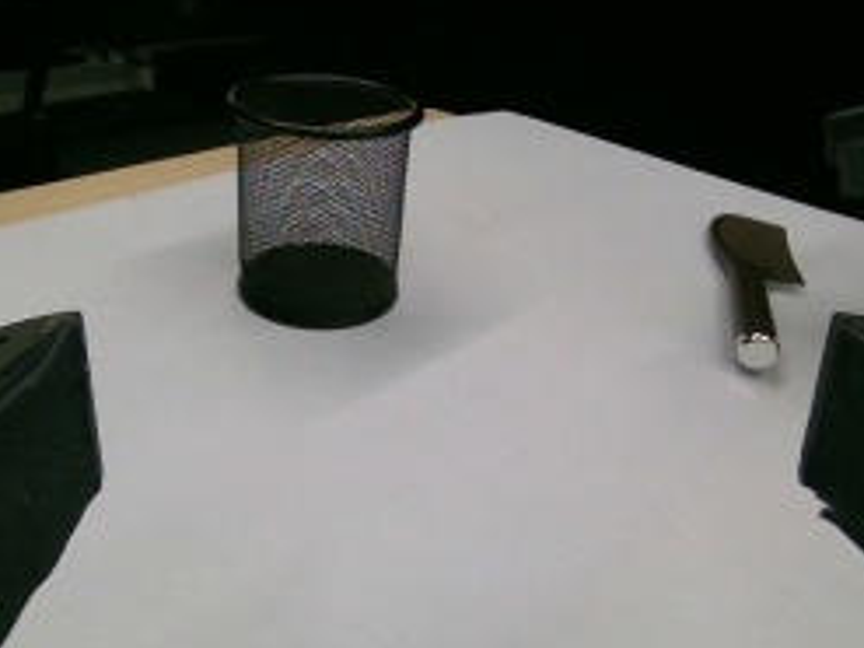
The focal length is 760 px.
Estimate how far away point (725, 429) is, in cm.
32.7
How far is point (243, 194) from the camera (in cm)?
35.1
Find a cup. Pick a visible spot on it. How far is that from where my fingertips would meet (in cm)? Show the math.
Where the fingertips would meet: at (471, 386), depth ~ 11.2 cm
Cup: at (323, 187), depth ~ 32.9 cm
Forward = object depth - fingertip depth = 32.9 - 11.2 = 21.7 cm
Right of the fingertips ~ -4.3 cm
Down from the fingertips ~ -7.3 cm
Total distance = sqrt(forward**2 + right**2 + down**2) = sqrt(21.7**2 + (-4.3)**2 + (-7.3)**2) = 23.3 cm
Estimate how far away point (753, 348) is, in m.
0.356
